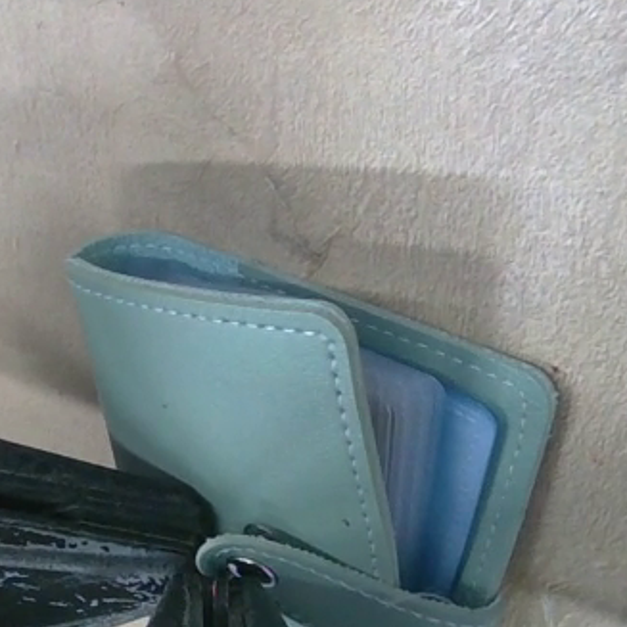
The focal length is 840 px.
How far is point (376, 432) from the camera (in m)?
0.137
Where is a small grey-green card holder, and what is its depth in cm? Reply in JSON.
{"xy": [227, 342], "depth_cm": 13.2}
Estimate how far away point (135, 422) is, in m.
0.159
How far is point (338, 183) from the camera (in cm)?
12.8
